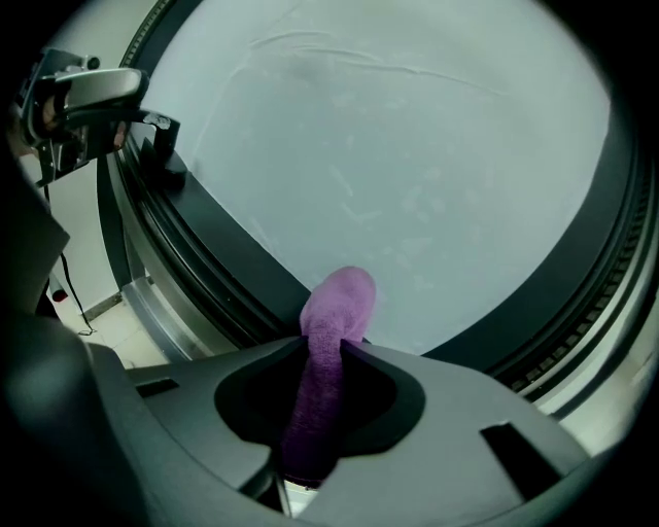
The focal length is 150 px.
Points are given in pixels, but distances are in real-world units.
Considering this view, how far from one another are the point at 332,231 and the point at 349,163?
0.06 meters

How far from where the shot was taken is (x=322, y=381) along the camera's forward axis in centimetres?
9.2

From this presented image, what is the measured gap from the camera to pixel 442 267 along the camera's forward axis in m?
0.12

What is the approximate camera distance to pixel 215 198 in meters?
0.15

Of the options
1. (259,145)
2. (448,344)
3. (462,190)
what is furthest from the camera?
(448,344)

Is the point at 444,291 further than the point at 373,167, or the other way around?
the point at 444,291

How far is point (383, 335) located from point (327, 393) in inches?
3.85

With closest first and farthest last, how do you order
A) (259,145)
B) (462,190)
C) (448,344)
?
(462,190), (259,145), (448,344)

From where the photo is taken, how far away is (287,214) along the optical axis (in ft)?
0.46

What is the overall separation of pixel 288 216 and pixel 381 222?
0.275 ft

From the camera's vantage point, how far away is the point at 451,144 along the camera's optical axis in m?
0.09

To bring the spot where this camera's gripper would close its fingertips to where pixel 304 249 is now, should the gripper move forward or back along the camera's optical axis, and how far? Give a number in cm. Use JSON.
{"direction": "forward", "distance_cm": 4.1}

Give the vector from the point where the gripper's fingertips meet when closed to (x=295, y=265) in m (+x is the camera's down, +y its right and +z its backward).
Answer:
(-0.051, -0.029, -0.049)

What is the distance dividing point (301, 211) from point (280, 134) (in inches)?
2.99

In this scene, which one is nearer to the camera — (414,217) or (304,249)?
(414,217)

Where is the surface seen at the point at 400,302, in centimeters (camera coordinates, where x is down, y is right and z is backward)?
(3.9, 6.9, -14.6)

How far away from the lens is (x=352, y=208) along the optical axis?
12.6 cm

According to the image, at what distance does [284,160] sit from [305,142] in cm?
2.4

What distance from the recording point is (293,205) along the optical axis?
13.5 centimetres

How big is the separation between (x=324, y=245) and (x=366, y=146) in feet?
0.30

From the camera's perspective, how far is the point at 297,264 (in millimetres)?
154

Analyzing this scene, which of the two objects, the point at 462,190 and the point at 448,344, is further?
the point at 448,344

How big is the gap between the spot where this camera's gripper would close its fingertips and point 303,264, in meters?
0.07

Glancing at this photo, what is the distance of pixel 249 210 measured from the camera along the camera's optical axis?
145mm

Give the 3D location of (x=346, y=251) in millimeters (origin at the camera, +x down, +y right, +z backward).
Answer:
(-10, 14, -140)

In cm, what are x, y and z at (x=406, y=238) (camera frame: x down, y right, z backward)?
(-2.1, 6.4, -12.5)

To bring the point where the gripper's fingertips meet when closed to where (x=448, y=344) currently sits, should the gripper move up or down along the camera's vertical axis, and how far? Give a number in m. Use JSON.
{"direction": "down", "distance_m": 0.045}
